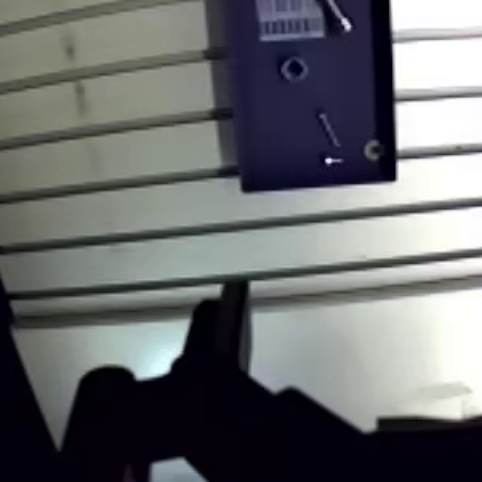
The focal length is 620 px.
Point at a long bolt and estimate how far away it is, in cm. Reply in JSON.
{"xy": [332, 4], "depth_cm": 44.7}
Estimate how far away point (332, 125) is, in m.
0.493
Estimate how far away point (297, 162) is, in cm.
50.4
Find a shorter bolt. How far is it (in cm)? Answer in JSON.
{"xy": [329, 127], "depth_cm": 49.0}
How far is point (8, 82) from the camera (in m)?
0.482
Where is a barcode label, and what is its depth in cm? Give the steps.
Pixel: (289, 20)
Endpoints: (257, 19), (324, 14)
Apparent size = √((324 − 257)² + (19 − 14)²) = 67 px
Actual size ≈ 5.2 cm
Distance = focal length × actual size / apparent size = 620 × 5.2 / 67 = 48.1 cm
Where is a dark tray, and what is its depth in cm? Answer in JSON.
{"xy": [258, 122], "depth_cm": 49.1}
